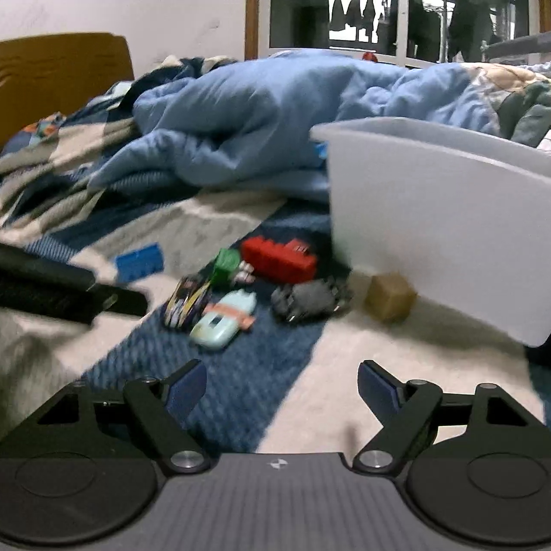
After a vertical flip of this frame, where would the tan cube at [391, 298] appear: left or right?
right
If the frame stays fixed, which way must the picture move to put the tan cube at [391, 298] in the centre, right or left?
left
